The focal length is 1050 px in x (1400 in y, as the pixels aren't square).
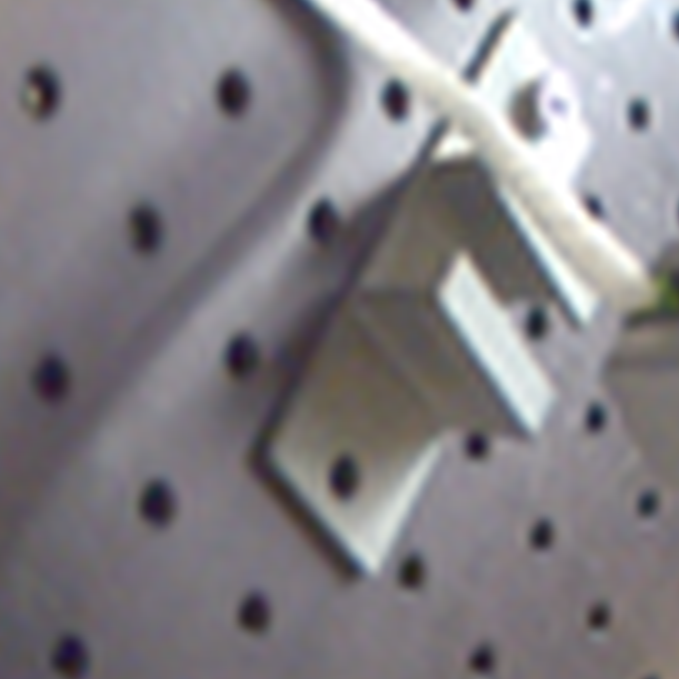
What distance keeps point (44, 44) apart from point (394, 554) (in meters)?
0.098

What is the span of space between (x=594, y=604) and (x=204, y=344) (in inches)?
4.18

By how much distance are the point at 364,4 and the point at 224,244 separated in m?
0.040

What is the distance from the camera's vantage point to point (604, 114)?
0.230 meters

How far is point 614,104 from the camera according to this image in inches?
9.14

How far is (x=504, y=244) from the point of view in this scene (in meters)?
0.192

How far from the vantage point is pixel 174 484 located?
7.01 inches

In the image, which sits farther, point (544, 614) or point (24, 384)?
point (544, 614)

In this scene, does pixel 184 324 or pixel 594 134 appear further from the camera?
pixel 594 134

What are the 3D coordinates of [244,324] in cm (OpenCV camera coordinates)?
(-1.7, -0.2, 18.4)

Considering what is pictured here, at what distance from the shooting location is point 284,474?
0.607 ft

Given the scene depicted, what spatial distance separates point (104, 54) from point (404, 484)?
8.2 centimetres

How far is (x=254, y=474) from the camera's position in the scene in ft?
0.611

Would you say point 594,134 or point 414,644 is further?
point 594,134

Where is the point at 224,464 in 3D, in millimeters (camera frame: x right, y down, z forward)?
(-20, 16, 183)

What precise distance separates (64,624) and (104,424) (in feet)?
0.085

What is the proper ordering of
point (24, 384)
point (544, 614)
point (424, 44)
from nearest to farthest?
point (24, 384), point (424, 44), point (544, 614)

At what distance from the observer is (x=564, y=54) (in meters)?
0.223

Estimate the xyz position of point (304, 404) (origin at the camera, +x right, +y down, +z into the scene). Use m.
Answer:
(-0.006, 0.009, 0.187)

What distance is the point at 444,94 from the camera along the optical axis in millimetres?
178

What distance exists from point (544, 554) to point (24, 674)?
0.113 m

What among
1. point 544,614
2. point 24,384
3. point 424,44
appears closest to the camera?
point 24,384

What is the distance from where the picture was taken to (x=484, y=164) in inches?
7.13
